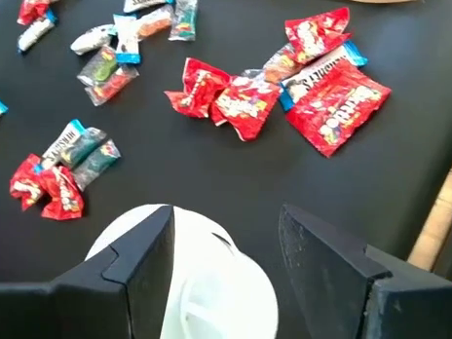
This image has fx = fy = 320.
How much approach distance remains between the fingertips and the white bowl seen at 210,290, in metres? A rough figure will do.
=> 0.16 metres.
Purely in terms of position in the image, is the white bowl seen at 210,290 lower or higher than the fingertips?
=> Lower.
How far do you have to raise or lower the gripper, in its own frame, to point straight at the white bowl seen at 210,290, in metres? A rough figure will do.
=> Down by 0.18 metres.
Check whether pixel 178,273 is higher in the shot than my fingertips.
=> No.
